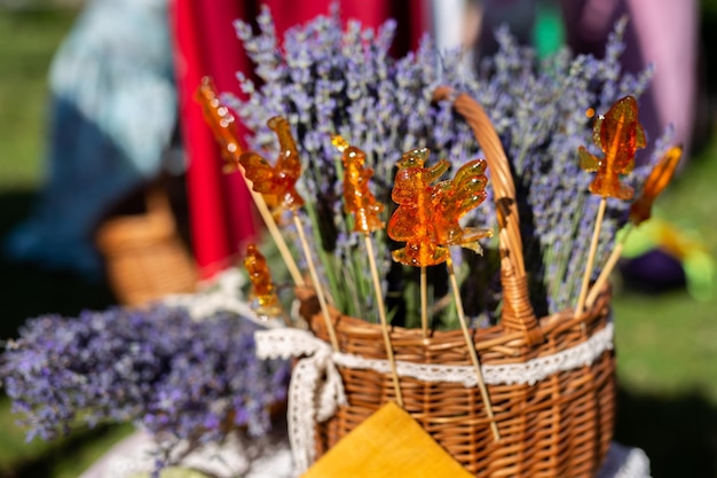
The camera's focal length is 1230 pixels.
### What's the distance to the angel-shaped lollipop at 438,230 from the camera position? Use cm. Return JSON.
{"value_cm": 84.7}

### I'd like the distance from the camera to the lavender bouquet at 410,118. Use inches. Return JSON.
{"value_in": 37.4}

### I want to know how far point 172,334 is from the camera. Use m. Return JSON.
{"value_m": 1.096}

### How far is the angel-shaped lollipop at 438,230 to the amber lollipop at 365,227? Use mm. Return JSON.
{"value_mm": 60}

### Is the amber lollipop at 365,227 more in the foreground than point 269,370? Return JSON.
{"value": true}

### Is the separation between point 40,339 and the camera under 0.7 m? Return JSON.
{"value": false}

